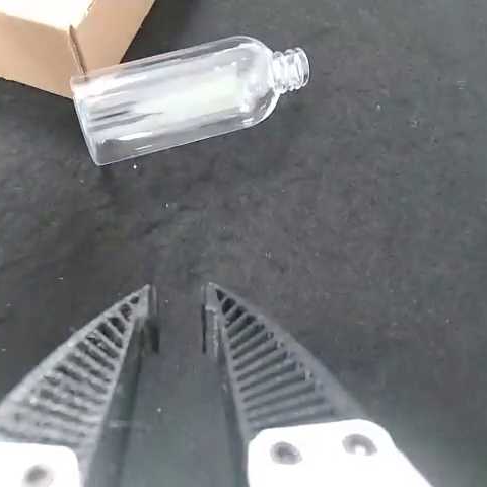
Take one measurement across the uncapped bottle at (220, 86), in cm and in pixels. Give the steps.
Actual size: about 11.1 cm
Opposite edges: (80, 122), (308, 65)
Apparent size = sqrt((308 - 80)^2 + (122 - 65)^2) = 235 px
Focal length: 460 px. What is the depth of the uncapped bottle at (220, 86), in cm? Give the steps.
Distance = focal length * actual size / apparent size = 460 * 11.1 / 235 = 21.7 cm
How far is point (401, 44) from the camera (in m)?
0.259
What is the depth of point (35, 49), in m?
0.219
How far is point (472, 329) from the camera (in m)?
0.199
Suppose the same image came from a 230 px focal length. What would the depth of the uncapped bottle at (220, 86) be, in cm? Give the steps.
Distance = focal length * actual size / apparent size = 230 * 11.1 / 235 = 10.9 cm
